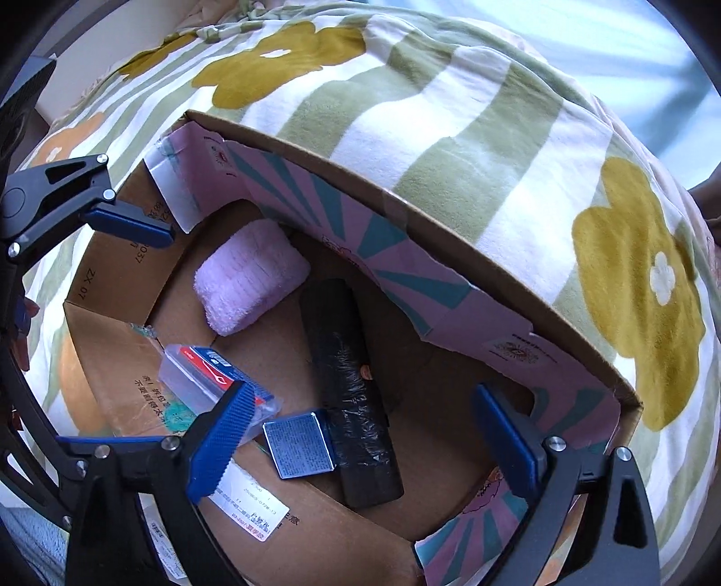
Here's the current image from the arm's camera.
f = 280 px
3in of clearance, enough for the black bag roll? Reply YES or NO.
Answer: YES
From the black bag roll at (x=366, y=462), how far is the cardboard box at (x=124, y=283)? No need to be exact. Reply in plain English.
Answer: That's roughly 9in.
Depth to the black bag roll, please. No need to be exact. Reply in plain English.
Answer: 6in, roughly.
